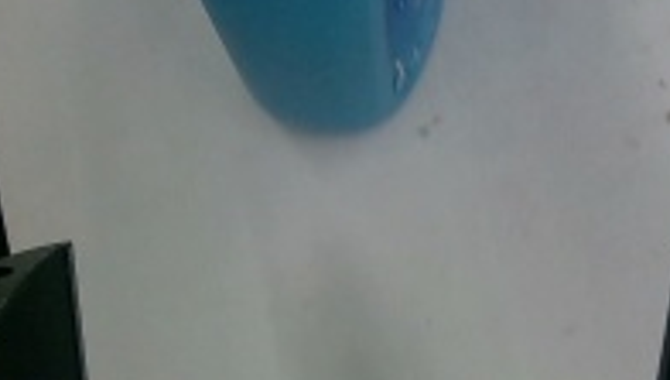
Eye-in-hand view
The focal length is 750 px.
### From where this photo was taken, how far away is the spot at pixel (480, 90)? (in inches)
Approximately 8.0 inches.

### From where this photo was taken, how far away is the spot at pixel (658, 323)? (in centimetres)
Approximately 18.4 centimetres.

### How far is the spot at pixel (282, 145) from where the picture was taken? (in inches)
Approximately 8.1 inches.

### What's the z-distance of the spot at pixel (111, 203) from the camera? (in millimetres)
Approximately 205 millimetres.

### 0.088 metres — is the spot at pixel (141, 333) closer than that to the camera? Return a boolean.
False

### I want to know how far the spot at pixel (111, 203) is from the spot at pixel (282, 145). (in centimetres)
Approximately 5.1 centimetres.

